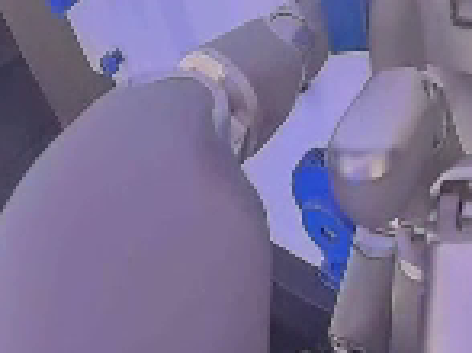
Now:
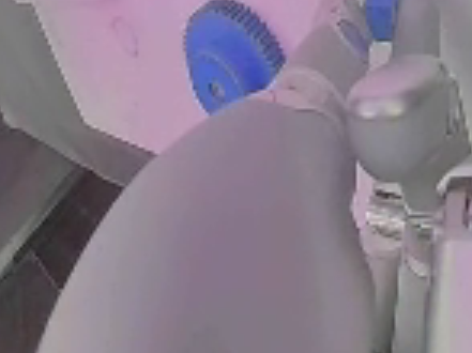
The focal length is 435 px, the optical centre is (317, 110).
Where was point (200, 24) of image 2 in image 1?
[315, 174]
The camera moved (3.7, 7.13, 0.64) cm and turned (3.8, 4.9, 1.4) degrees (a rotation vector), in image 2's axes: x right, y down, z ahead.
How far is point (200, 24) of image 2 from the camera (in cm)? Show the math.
Match in image 1: (315, 174)
Lens distortion: too large to triangulate
Depth by eye ≈ 19.8 cm
